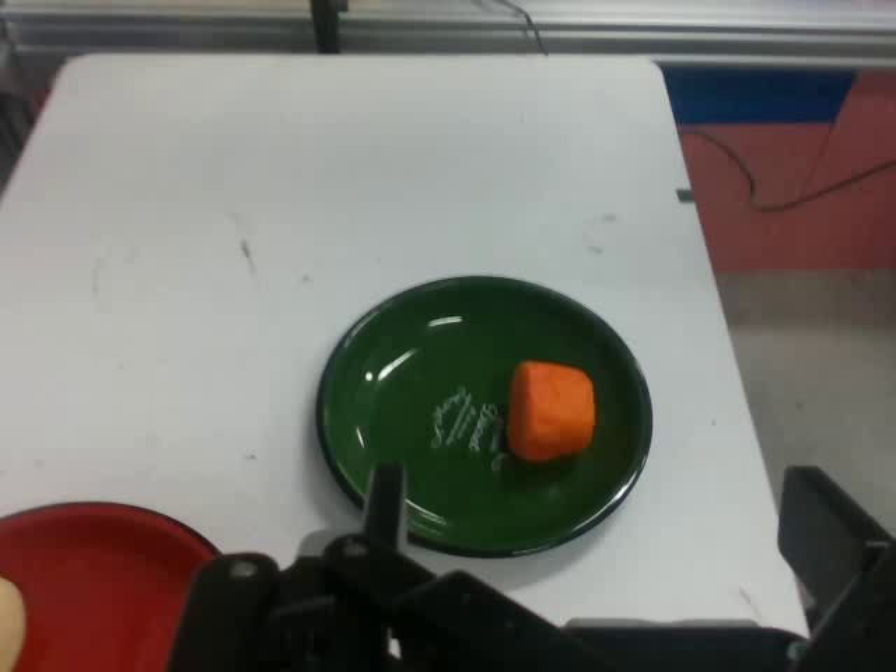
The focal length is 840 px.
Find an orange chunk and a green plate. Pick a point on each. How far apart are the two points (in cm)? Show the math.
Orange chunk: pixel (552, 413), depth: about 53.0 cm
Green plate: pixel (415, 384), depth: about 60.3 cm
Gap in the image plane: about 9.0 cm
Depth gap = 60.3 - 53.0 = 7.3 cm
Total distance = sqrt(gap in the image plane^2 + depth gap^2) = sqrt(9.0^2 + 7.3^2) = 11.6 cm
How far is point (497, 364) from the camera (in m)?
0.616
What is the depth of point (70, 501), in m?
0.548
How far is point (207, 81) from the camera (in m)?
0.834
